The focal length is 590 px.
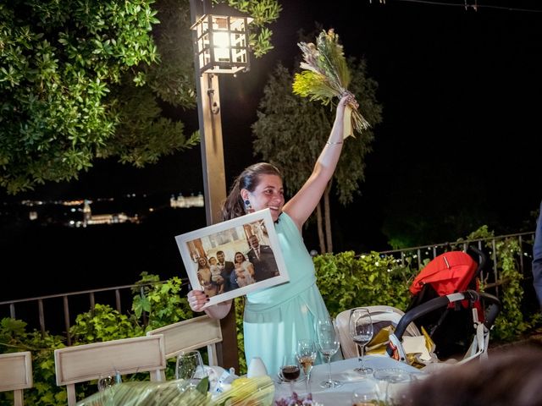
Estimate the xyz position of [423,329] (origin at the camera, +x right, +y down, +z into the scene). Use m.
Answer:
(0.83, 0.69, 3.19)

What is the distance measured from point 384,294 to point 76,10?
3315mm

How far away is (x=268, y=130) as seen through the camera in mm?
14016

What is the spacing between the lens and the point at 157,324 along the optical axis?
4145mm

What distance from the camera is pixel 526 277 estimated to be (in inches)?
267

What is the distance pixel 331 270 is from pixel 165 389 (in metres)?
3.14

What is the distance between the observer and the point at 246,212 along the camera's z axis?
311 cm

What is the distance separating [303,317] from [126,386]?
1342 mm

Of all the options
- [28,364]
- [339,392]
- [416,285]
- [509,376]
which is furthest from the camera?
[416,285]

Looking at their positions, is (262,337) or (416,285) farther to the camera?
(416,285)

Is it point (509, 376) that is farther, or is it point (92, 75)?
point (92, 75)

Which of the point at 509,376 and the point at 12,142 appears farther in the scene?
the point at 12,142

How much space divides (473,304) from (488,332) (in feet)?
0.55

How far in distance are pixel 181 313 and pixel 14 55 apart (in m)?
2.09

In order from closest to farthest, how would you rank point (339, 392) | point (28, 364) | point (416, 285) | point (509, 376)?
point (509, 376) → point (339, 392) → point (28, 364) → point (416, 285)

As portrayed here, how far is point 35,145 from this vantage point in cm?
440

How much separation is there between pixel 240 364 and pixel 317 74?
225 cm

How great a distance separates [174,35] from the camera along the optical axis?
515 cm

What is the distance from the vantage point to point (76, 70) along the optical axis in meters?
4.31

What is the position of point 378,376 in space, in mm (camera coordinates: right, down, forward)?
(430, 693, 2338)

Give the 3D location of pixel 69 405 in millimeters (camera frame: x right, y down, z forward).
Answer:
(-1027, 1035, 2996)

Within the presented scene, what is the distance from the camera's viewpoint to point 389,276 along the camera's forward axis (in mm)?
5215

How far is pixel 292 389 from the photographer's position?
240cm
